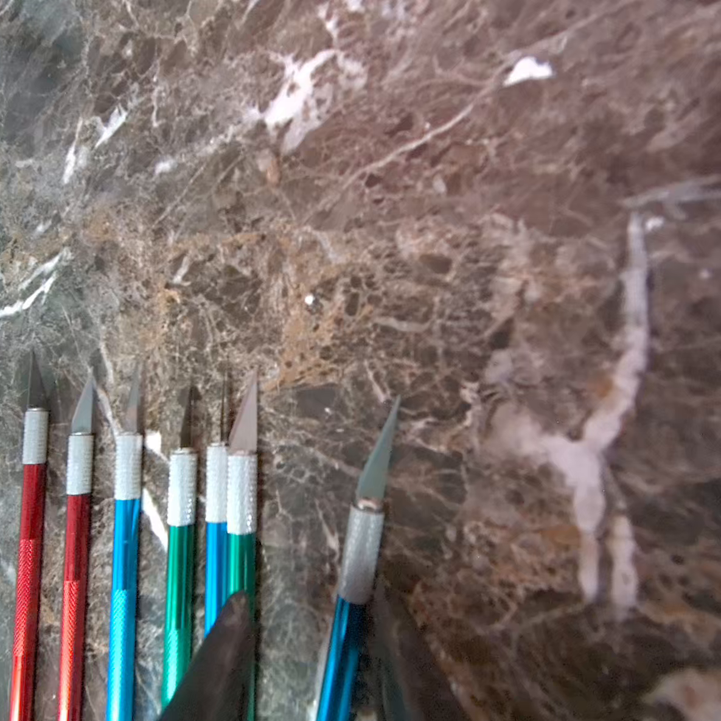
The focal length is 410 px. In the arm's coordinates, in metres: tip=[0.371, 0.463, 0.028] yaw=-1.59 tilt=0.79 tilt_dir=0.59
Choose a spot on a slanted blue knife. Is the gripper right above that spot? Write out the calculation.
Slanted blue knife: at (347, 625)
Spot straight below the gripper: (332, 594)
Offset right in the image: about 0.006 m
Offset up in the image: about -0.004 m
Image right, in the arm's axes = (cos(yaw), sin(yaw)) = (cos(-1.59), sin(-1.59)) = (-0.019, -1.000)
Image up, in the arm's axes = (-sin(yaw), cos(yaw)) = (1.000, -0.019)
Move = offset right * image right + offset up * image up = 0.006 * (-0.019, -1.000) + (-0.004) * (1.000, -0.019) = (-0.004, -0.006) m
New position = tip + move = (0.371, 0.463) + (-0.004, -0.006) = (0.367, 0.457) m
Distance to move = sqrt((-0.004)^2 + (-0.006)^2) = 0.007 m
Lined up (within 0.02 m)? 0.007 < 0.02, so yes
